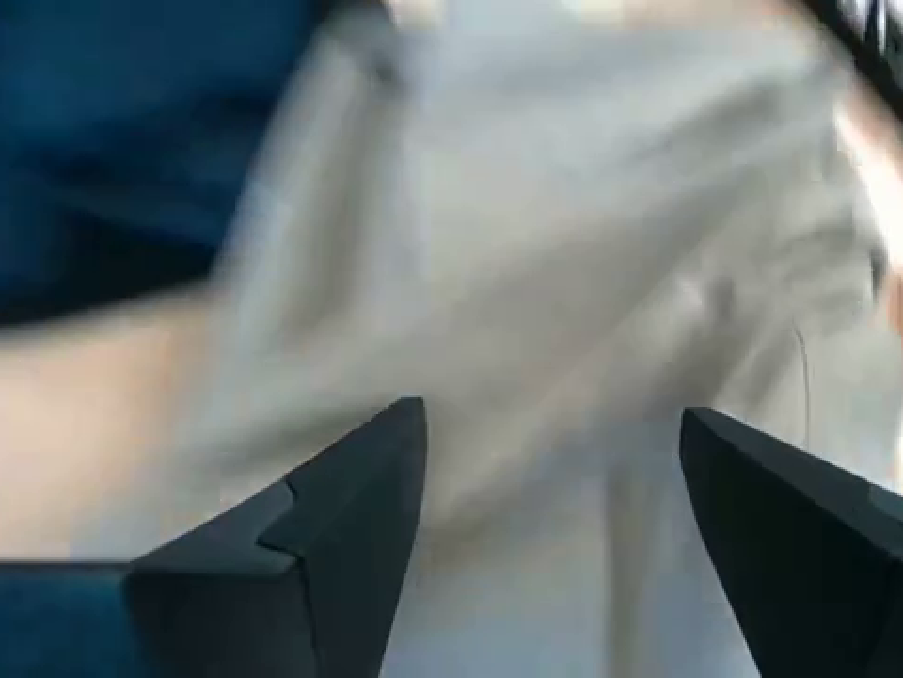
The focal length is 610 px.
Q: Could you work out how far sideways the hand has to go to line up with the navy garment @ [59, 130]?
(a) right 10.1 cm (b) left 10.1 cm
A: b
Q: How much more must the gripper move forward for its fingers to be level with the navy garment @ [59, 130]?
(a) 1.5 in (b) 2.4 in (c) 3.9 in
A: a
